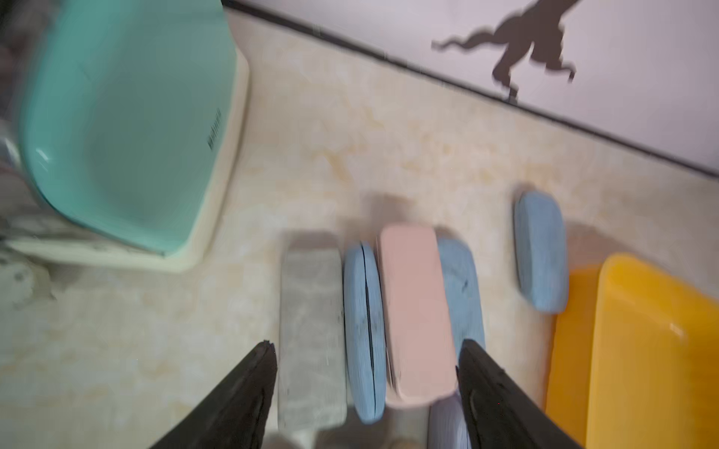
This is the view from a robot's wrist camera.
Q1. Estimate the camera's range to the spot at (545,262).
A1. 322mm.

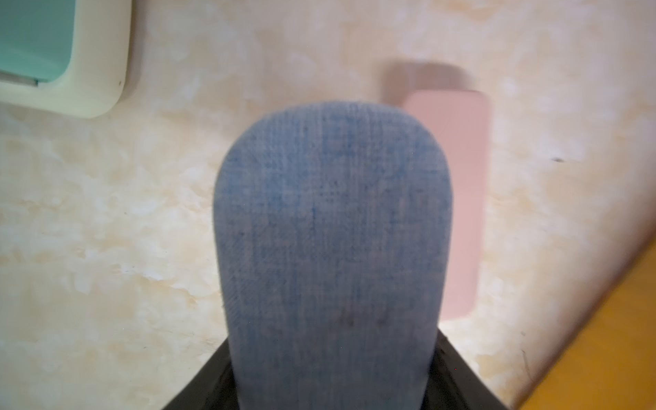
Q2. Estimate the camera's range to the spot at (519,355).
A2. 235mm.

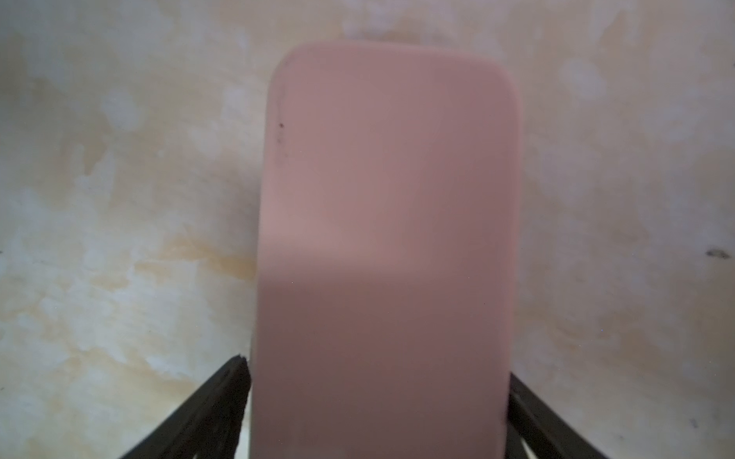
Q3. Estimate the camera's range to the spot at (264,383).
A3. 70mm.

